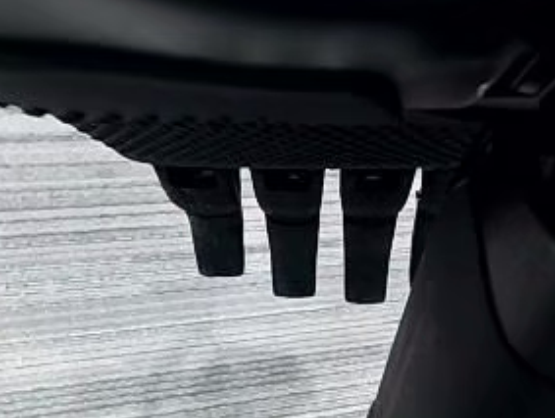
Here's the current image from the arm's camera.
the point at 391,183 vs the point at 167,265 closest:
The point at 391,183.
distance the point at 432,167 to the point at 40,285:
21.3 in.
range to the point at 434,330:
2.1 in.
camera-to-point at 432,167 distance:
3.5 in.
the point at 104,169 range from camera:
23.9 in.
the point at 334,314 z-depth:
22.9 in.
